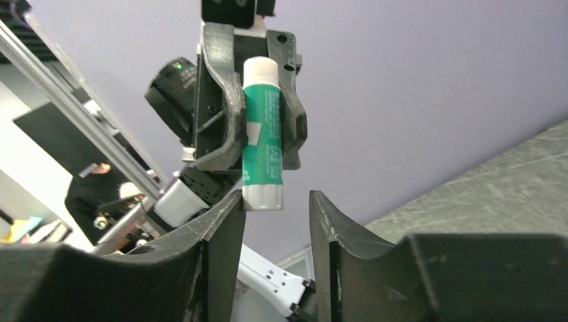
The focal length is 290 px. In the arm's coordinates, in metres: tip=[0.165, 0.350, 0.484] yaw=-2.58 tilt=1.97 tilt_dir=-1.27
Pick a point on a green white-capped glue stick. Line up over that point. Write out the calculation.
Green white-capped glue stick: pixel (263, 189)
Spot straight below the gripper: (278, 196)
Error right in the picture ≈ 0.000 m
Error up in the picture ≈ -0.014 m, after correcting for the viewing angle (in raw pixels, the point is above the landing spot)
Picture right, in the arm's axes = (cos(yaw), sin(yaw)) = (cos(-2.58), sin(-2.58)) = (-0.846, -0.533)
Picture up, in the arm's axes = (-sin(yaw), cos(yaw)) = (0.533, -0.846)
Move = error right × picture right + error up × picture up = 0.000 × (-0.846, -0.533) + (-0.014) × (0.533, -0.846) = (-0.007, 0.012) m
New position = tip + move = (0.165, 0.350) + (-0.007, 0.012) = (0.158, 0.362) m
Distance to move = √((-0.007)² + 0.012²) = 0.014 m
Lined up to begin with (within 0.02 m)? 0.014 < 0.02, so yes
